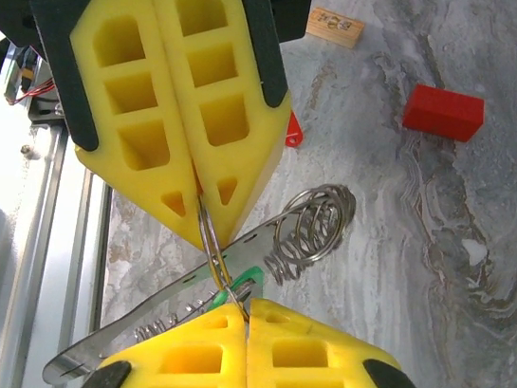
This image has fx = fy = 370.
[request] Which direction, as seen by the camera, would carry the chunky red block at <436, 111> toward the small wooden tile at <327, 24> rather than away from it: left or right?
[reply] left
[request] If y grows downward from the top of the photo, does the small wooden tile at <327, 24> have a bigger y than the chunky red block at <436, 111>?
[reply] no
[request] With x counting up from the image's left edge, would assigning the chunky red block at <436, 111>'s x to the small wooden tile at <327, 24> by mistake give an x that is too small or too large?
[reply] too large
